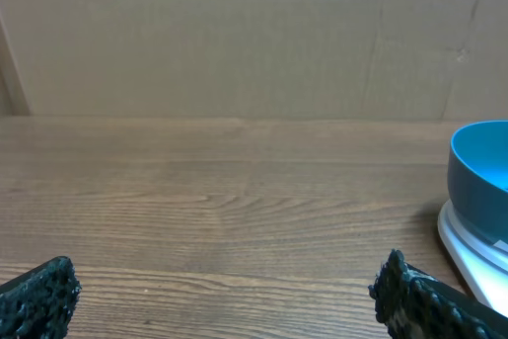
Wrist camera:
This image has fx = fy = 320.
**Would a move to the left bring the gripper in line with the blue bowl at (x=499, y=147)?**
no

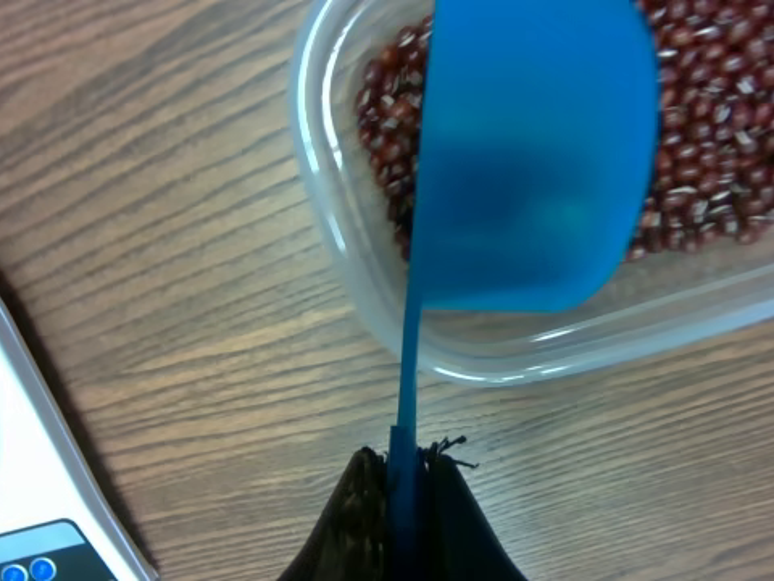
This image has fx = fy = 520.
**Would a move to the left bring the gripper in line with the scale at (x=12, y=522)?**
yes

